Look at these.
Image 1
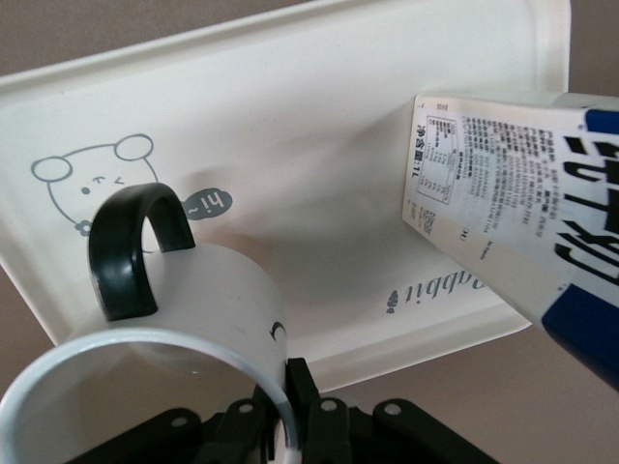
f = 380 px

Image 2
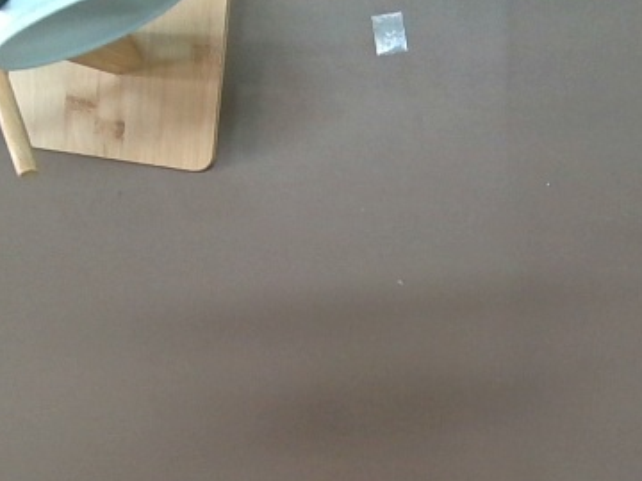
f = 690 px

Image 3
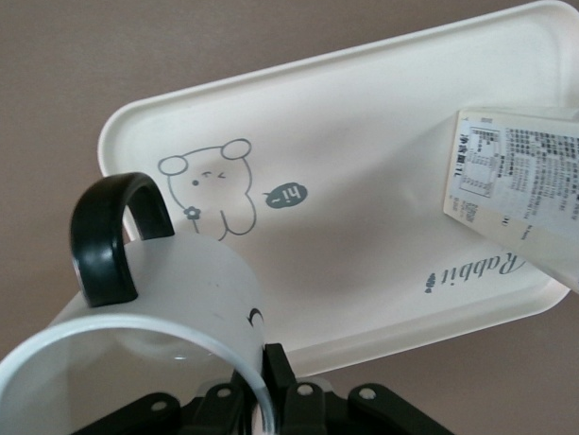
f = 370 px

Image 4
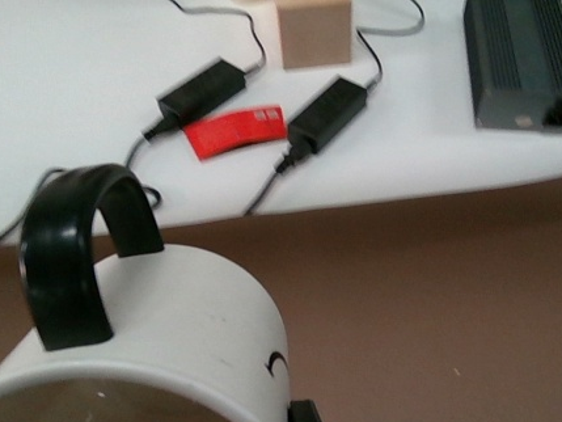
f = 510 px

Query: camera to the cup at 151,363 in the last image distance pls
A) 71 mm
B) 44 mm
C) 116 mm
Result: C)
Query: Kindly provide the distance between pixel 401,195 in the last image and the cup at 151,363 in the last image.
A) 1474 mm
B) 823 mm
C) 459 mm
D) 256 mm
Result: C)
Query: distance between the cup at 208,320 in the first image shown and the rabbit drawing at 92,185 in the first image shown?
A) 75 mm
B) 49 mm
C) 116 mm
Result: C)
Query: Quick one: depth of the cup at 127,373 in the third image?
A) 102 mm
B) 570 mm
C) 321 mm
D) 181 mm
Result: D)
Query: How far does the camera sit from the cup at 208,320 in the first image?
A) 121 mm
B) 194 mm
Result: A)
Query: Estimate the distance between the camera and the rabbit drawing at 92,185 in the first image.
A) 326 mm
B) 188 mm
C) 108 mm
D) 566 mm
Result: B)
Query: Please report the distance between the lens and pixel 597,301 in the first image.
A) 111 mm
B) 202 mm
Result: A)
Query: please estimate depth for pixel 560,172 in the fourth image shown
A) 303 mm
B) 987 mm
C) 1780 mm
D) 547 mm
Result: D)
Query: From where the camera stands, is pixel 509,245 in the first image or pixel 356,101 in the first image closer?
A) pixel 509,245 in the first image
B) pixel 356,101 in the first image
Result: A)
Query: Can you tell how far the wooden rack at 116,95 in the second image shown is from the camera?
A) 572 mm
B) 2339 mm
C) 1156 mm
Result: A)
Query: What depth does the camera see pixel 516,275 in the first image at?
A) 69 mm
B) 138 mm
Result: B)
